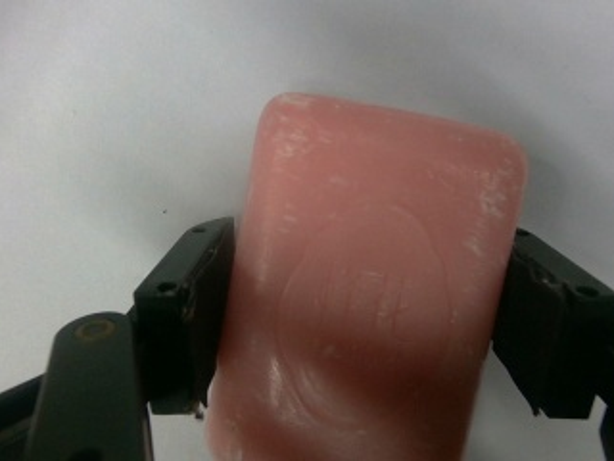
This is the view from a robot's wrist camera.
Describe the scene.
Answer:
A pink, rounded rectangular bar that looks like soap sits between two black gripper fingers. It has an oval outline pressed into its face and some pale scuff marks. The background is plain and whitish.
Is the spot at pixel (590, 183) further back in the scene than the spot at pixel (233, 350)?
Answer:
yep
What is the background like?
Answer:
It is a plain, whitish surface with a few tiny dark specks.
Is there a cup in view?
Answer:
No, there isn't a cup.
